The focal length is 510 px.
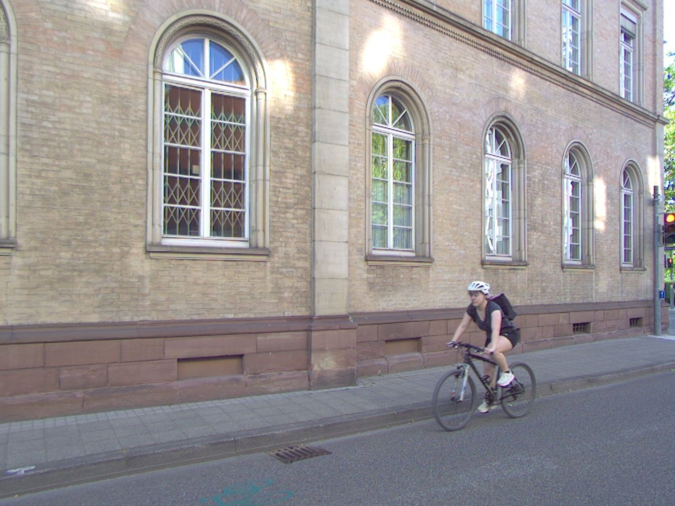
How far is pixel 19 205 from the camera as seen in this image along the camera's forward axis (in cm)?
522

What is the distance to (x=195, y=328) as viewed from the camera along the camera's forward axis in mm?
6006

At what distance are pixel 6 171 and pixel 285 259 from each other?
3293mm

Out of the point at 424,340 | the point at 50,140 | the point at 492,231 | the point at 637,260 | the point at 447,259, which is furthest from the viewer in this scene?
the point at 637,260

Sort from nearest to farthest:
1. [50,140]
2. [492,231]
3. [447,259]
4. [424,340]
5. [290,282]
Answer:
1. [50,140]
2. [290,282]
3. [424,340]
4. [447,259]
5. [492,231]

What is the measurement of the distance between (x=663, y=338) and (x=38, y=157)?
540 inches

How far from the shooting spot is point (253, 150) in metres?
6.62

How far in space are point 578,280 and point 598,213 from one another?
1.95m

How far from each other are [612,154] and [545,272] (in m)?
4.50

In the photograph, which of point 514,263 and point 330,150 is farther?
point 514,263

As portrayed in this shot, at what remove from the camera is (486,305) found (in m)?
6.23

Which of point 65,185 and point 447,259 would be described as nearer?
point 65,185

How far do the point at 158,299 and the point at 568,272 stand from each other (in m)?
9.62

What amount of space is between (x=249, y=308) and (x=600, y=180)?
10.5 m

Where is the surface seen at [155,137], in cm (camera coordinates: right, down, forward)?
(-218, -133, 604)

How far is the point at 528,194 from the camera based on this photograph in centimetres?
1094

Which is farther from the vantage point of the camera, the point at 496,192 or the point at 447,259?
the point at 496,192

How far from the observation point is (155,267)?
232 inches

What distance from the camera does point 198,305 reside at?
20.2ft

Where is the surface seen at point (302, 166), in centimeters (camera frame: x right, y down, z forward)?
(-48, -114, 697)

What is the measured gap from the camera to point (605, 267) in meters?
13.2

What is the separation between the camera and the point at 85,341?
5.43 m

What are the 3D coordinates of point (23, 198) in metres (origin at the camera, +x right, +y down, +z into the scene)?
(-3.33, -0.56, 5.27)
